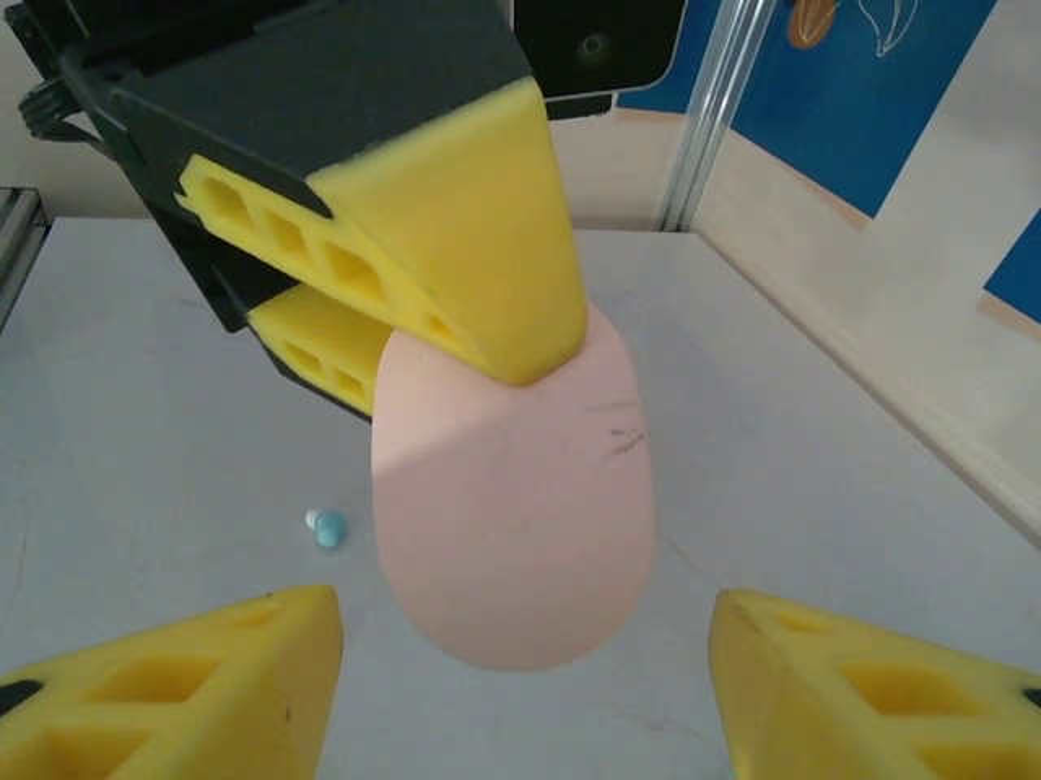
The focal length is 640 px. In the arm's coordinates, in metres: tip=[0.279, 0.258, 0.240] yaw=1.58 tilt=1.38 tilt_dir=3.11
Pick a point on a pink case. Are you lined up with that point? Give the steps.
Pink case: at (513, 519)
Going straight down, the gripper lands at: (526, 618)
Error right in the picture: about -0.006 m
Error up in the picture: about 0.003 m
Picture right, in the arm's axes = (cos(yaw), sin(yaw)) = (cos(1.58), sin(1.58)) = (-0.009, 1.000)
Picture up, in the arm's axes = (-sin(yaw), cos(yaw)) = (-1.000, -0.009)
Move = error right * picture right + error up * picture up = -0.006 * (-0.009, 1.000) + 0.003 * (-1.000, -0.009) = (-0.003, -0.006) m
New position = tip + move = (0.279, 0.258) + (-0.003, -0.006) = (0.276, 0.252) m
Length of the move = sqrt((-0.003)^2 + (-0.006)^2) = 0.007 m
Lined up (within 0.02 m)? 0.007 < 0.02, so yes
